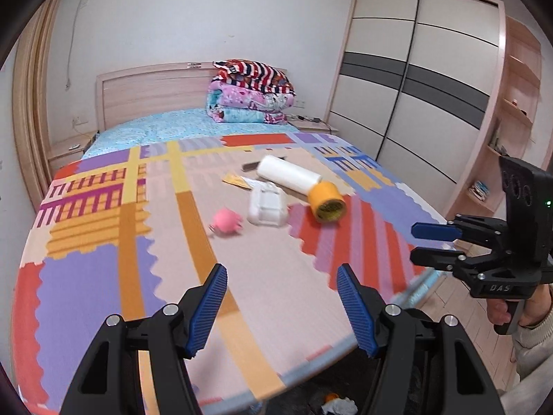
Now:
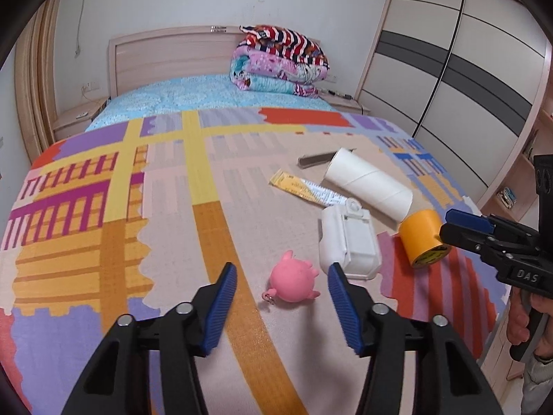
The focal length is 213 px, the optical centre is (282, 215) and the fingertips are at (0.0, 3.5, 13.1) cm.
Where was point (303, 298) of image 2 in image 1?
[231, 229]
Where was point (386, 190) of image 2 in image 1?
[300, 177]
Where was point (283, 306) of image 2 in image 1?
[222, 236]
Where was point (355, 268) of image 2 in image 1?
[266, 217]
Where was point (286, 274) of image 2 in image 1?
[222, 216]
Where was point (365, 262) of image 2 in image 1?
[272, 213]
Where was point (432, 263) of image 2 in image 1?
[337, 219]
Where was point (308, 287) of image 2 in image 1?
[234, 223]
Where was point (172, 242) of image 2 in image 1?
[163, 210]
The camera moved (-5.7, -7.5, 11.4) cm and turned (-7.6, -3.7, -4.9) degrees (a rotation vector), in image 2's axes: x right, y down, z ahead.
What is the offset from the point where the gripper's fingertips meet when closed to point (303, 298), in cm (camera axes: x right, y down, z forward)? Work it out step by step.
Same point in image 1: (231, 229)
Lens distortion: small
Without the rotation = (231, 229) rotated by (7.6, 3.7, 4.9) degrees = (245, 197)
Parallax in y = 197 − 298 = -101 px
Pixels from centre = 197 − 215 = -18 px
Depth = (focal length × move down − pixels from centre × move ahead) / parallax = (213 × (-7.5) − (-18) × 11.4) / (-101) = (-1597.5 − (-205.2)) / (-101) = -1392.3 / (-101) = 13.8 cm
Right of the camera ≈ 1.5 cm
Down from the camera ≈ 5.8 cm
Offset = (right, down, depth) − fingertips = (1.5, 5.8, 13.8) − (0.0, 3.5, 13.1) = (1.5, 2.3, 0.7) cm
Between the fingers? no
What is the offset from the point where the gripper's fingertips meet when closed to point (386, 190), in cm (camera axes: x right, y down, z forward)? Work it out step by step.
Same point in image 1: (300, 177)
Lens distortion: too large to triangulate
Estimated depth ≈ 20.1 cm
Right of the camera ≈ 10.8 cm
Down from the camera ≈ -2.6 cm
Offset = (right, down, depth) − fingertips = (10.8, -2.6, 20.1) − (0.0, 3.5, 13.1) = (10.8, -6.1, 7.0) cm
Between the fingers? no
